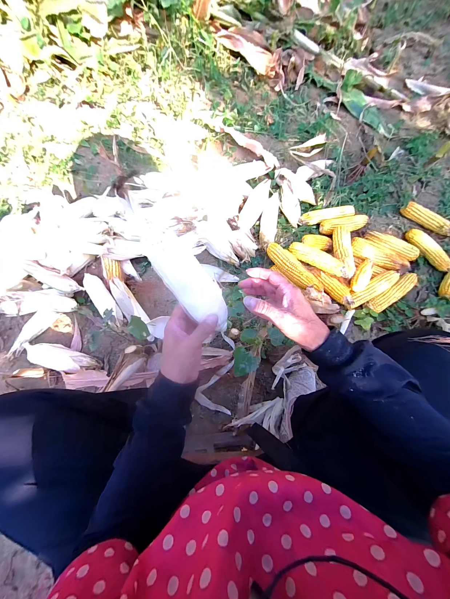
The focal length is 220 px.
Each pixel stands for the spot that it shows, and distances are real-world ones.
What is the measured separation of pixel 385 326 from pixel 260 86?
1189 mm

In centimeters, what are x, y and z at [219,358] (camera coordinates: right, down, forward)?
(-1.6, 17.6, 64.2)

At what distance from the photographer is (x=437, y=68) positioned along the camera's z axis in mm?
1110

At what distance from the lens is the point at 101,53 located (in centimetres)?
102.0

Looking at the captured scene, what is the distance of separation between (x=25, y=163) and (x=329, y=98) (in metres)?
1.390

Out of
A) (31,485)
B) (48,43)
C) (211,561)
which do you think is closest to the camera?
(211,561)

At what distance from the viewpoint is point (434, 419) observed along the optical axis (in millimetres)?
251

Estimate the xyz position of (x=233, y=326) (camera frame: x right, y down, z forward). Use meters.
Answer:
(0.027, 0.084, 0.686)

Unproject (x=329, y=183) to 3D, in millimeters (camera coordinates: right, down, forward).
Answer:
(403, -445, 835)

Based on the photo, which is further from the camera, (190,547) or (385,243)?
(385,243)

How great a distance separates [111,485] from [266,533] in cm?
19.5

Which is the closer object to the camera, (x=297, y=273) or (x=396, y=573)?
(x=396, y=573)

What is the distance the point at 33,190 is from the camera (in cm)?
87.9

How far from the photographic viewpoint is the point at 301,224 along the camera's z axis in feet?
2.607

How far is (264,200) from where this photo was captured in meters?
0.819

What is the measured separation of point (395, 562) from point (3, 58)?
2035 mm

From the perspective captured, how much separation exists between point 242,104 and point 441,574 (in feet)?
4.535

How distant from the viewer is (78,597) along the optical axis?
0.179 meters

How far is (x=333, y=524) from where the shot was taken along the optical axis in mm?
205

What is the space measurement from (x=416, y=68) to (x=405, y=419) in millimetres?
1809

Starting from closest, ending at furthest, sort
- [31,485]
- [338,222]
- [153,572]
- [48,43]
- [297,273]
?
[153,572]
[31,485]
[297,273]
[338,222]
[48,43]

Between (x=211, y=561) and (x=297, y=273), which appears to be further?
(x=297, y=273)

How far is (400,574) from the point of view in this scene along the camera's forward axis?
0.160 metres
